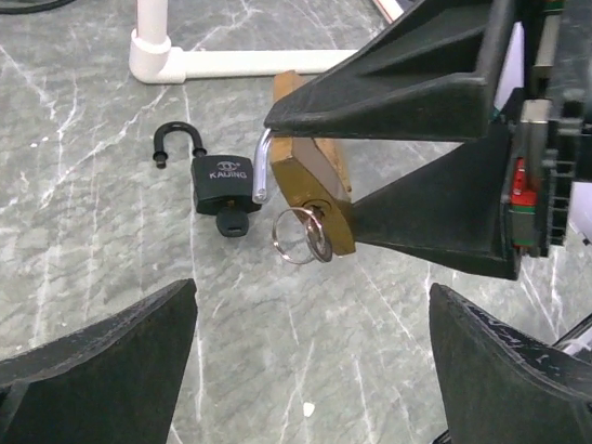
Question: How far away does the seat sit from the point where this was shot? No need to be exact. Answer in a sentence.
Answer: I can't tell, because I don't see any seat.

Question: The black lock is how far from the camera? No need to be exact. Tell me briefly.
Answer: Roughly 40 centimeters.

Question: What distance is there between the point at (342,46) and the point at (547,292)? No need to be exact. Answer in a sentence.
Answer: I'd say 39 centimeters.

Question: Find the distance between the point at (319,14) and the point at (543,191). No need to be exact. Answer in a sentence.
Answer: They're about 56 centimeters apart.

